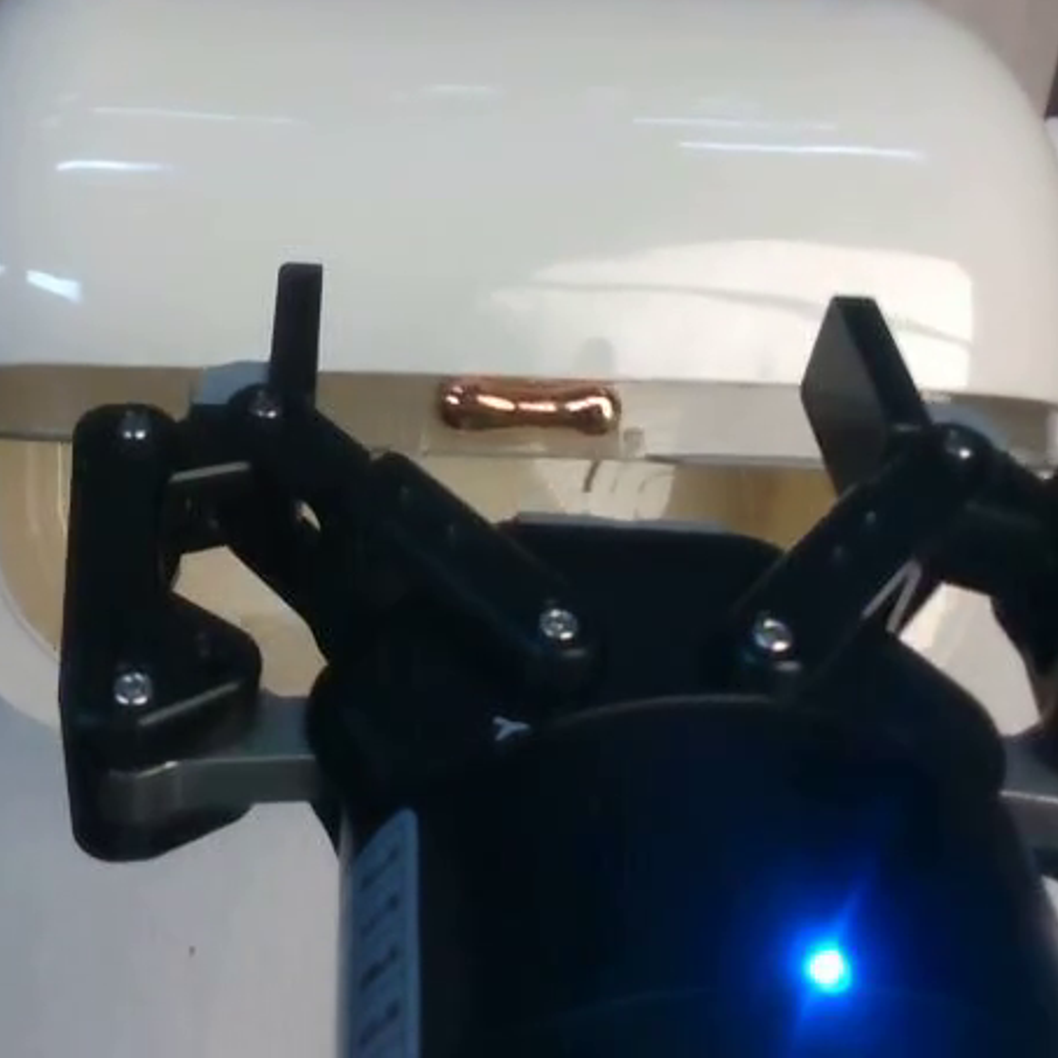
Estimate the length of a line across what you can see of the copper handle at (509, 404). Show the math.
True size ≈ 4.4 cm
Endpoints: (437, 401), (619, 409)
Apparent size = sqrt((619 - 437)^2 + (409 - 401)^2) = 182 px
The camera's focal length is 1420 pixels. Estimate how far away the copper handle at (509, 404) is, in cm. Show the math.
Distance from the camera = focal length * true size / apparent size = 1420 * 4.4 / 182 = 34.3 cm
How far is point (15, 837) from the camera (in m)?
0.618
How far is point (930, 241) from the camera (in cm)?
35.6
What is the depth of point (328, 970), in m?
0.626
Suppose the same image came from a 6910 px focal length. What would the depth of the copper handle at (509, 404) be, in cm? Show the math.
Distance from the camera = focal length * true size / apparent size = 6910 * 4.4 / 182 = 167.1 cm
